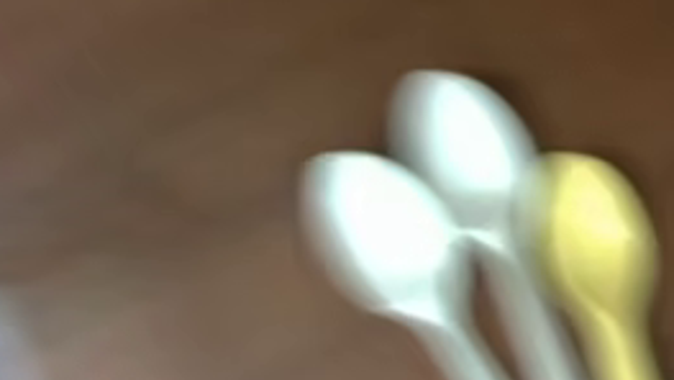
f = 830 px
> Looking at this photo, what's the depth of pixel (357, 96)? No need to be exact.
~0.30 m
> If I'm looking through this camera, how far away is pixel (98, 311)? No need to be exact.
~0.33 m
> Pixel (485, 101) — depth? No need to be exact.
~0.28 m
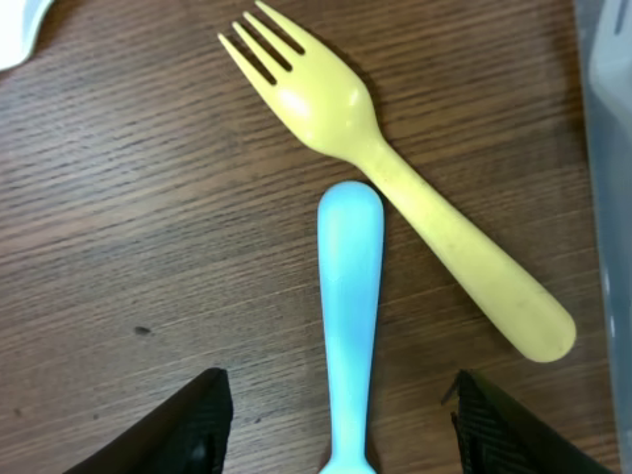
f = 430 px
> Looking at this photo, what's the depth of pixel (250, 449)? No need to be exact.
~0.17 m
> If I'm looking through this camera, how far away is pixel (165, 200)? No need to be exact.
~0.15 m
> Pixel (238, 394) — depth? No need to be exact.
~0.17 m
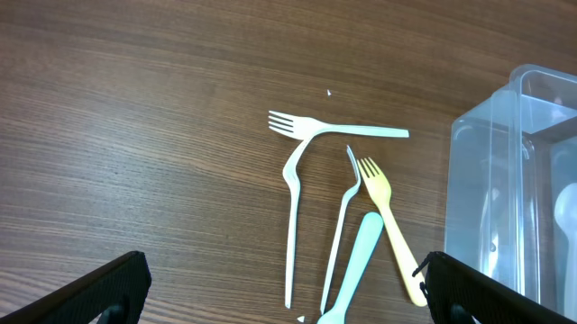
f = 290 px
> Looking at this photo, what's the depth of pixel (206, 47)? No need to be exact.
~0.34 m
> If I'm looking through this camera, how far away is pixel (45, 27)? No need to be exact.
~0.32 m
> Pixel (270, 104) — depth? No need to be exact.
~0.33 m
